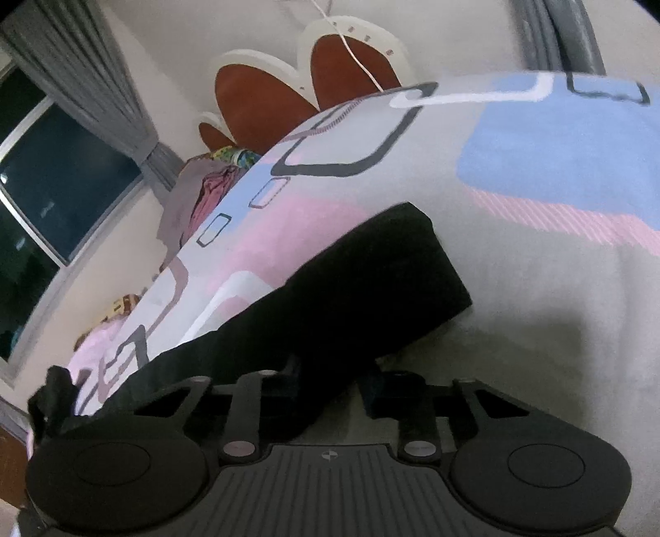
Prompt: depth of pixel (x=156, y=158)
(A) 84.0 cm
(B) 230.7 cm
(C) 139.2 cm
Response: C

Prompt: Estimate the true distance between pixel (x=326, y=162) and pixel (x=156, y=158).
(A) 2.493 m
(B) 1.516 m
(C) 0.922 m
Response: B

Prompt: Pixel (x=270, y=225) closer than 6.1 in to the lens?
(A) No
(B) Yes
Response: A

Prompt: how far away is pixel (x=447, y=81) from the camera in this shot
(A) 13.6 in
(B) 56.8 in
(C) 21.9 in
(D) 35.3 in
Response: A

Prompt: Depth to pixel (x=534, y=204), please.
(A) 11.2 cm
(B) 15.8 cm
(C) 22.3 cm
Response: B

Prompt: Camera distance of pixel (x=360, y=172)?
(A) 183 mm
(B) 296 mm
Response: B

